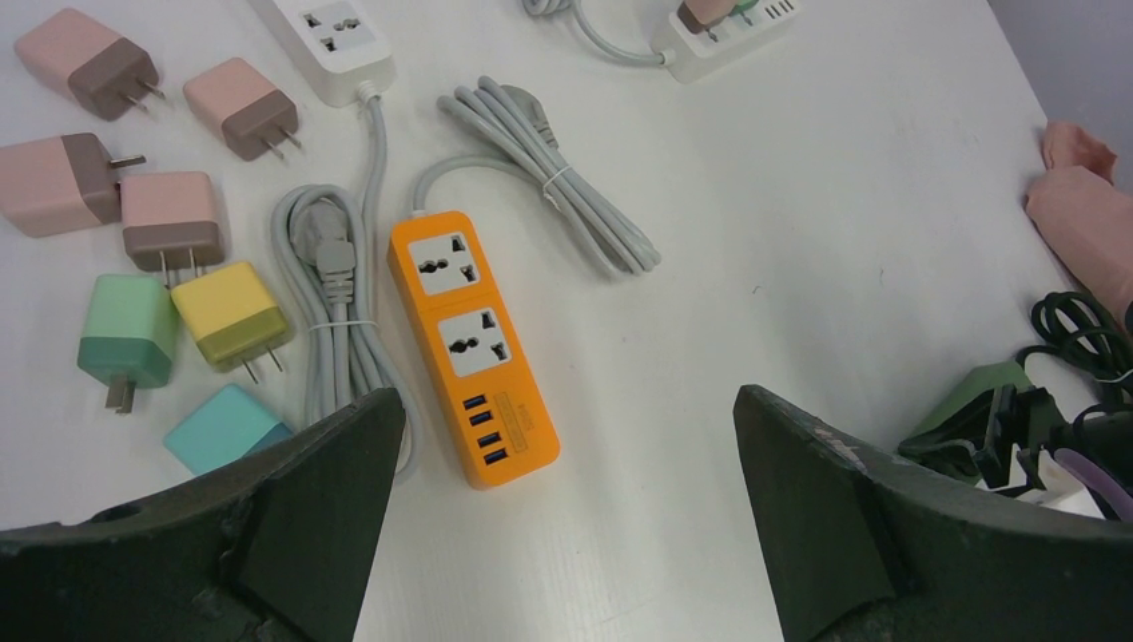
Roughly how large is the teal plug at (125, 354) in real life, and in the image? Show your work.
True span ≈ 6.2 cm
Opposite edges: (114, 408), (142, 276)
Span in the image = √((142 - 114)² + (408 - 276)²) = 135 px
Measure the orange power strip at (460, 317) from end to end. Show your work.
True span ≈ 15.6 cm
Opposite edges: (424, 217), (519, 476)
Span in the image = √((519 - 424)² + (476 - 217)²) = 276 px
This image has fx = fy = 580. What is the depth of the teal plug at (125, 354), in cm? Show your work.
Depth = focal length · true span / span in the image = 580 · 6.2 / 135 = 26.6 cm
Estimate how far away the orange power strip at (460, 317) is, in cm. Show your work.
Depth = focal length · true span / span in the image = 580 · 15.6 / 276 = 32.8 cm
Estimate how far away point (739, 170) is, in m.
0.477
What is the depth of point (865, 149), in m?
0.542
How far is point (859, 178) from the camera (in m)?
0.526
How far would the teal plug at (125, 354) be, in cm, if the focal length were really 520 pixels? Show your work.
Depth = focal length · true span / span in the image = 520 · 6.2 / 135 = 23.9 cm
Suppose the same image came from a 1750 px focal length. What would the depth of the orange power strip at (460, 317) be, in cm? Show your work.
Depth = focal length · true span / span in the image = 1750 · 15.6 / 276 = 98.9 cm
